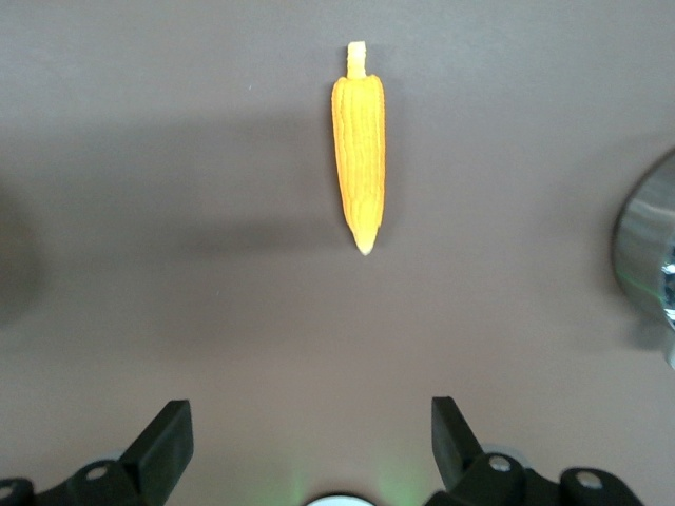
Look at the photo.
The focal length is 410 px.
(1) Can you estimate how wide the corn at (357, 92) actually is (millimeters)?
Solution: 47 mm
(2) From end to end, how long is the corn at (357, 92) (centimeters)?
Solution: 20 cm
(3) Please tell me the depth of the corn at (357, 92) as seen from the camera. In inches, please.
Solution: 15 in
